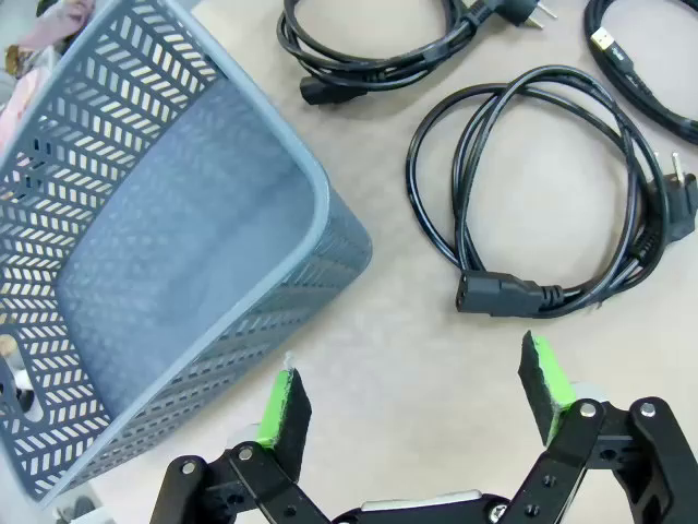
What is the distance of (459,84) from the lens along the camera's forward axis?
0.796ft

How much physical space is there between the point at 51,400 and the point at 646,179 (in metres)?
0.481

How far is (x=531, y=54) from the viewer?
230 mm

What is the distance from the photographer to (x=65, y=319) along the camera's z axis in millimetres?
325

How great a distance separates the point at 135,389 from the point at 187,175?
185 millimetres

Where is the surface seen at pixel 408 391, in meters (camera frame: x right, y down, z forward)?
(0.036, 0.077, 0.239)

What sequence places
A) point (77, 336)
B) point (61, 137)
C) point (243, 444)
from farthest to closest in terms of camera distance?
point (77, 336)
point (61, 137)
point (243, 444)

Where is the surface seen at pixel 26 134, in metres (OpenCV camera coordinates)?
(-0.233, -0.096, 0.203)

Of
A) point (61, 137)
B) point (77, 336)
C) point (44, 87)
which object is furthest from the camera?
point (77, 336)

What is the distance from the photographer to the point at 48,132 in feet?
0.712

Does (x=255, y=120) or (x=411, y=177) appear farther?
(x=255, y=120)

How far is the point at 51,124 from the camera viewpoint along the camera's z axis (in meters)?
0.215

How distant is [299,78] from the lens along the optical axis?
275mm

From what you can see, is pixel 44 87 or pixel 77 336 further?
pixel 77 336

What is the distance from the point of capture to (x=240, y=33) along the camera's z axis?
0.295 metres

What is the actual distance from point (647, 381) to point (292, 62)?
0.342 meters

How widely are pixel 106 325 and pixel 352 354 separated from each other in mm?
227

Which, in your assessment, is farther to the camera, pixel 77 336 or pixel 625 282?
pixel 77 336

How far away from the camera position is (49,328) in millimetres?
301

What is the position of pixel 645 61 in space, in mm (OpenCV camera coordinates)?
(218, -153, 205)

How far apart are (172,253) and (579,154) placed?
0.302m

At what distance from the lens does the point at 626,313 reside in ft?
0.675

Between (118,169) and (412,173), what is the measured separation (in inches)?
9.76
